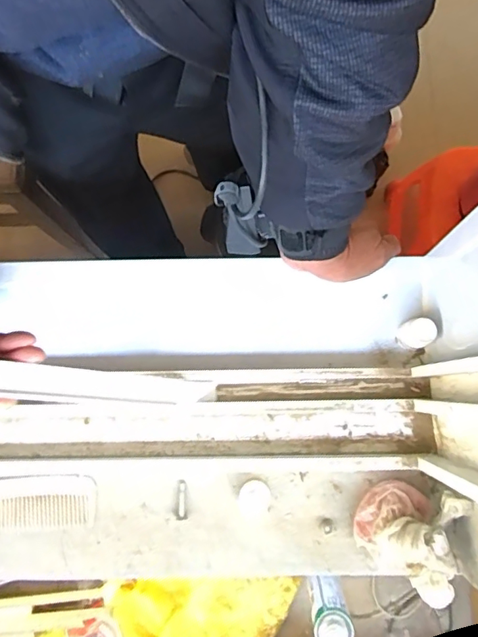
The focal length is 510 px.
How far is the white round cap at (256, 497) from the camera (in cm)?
46.9
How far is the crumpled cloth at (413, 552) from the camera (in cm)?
43.8
